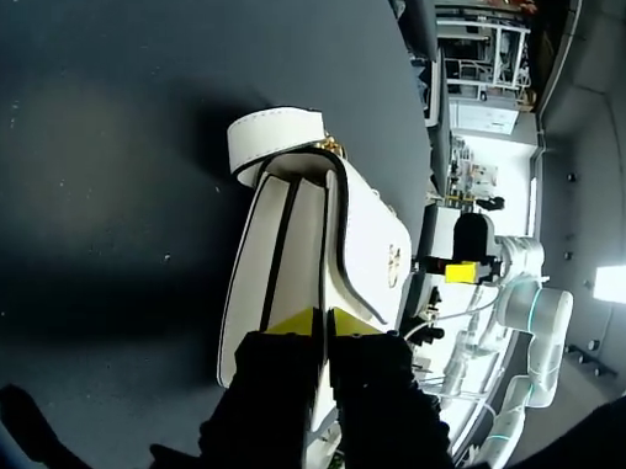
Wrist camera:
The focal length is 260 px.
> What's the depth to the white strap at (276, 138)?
roughly 3.9 inches
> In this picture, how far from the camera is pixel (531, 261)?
roughly 15.4 inches
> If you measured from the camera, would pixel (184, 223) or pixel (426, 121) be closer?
pixel (184, 223)
